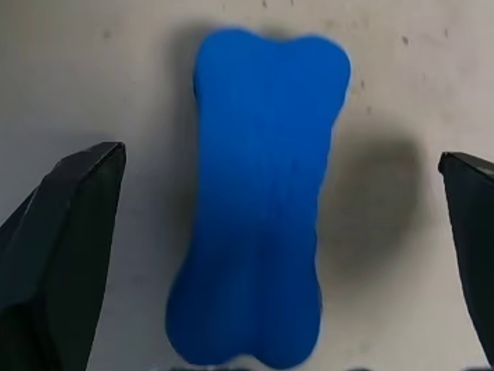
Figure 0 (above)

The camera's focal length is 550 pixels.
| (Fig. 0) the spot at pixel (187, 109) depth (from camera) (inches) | 5 |
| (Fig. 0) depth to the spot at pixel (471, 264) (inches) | 4 |
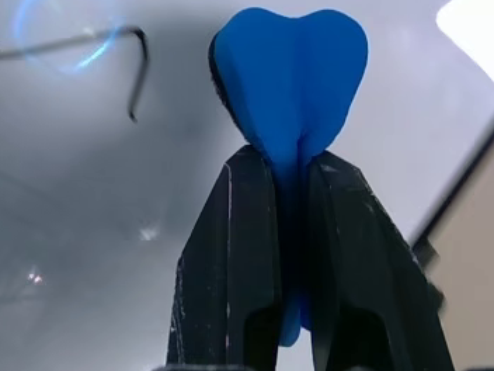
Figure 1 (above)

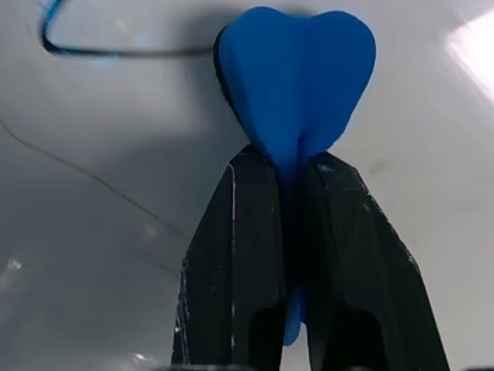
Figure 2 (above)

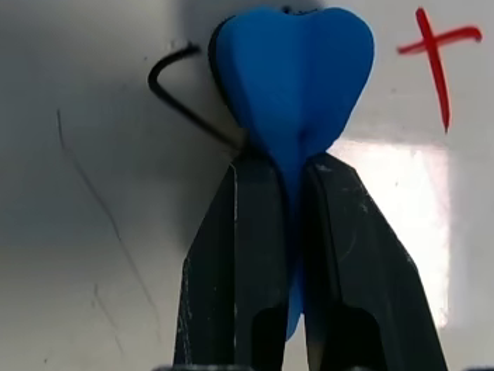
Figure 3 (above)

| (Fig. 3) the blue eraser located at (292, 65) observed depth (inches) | 5 |
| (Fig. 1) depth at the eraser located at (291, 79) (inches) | 5 |
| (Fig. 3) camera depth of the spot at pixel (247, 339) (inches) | 3 |
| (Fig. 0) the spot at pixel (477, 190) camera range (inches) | 4 |
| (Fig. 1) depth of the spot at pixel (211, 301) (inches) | 3 |
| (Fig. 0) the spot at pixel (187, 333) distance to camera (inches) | 5 |
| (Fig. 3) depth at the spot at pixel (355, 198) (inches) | 4 |
